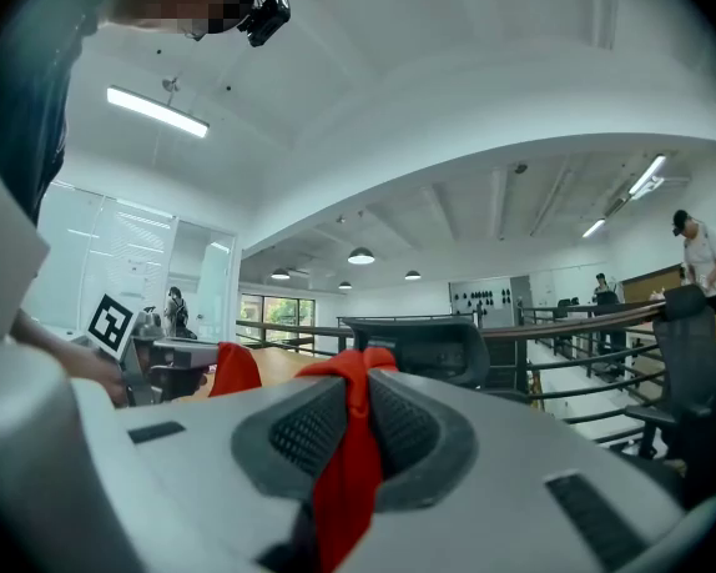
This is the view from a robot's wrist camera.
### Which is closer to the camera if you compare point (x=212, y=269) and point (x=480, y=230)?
Point (x=212, y=269).

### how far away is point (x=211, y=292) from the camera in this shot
2.8 m.

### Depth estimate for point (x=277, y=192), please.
2.7 m.

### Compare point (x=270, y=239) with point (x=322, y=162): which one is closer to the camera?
Point (x=322, y=162).

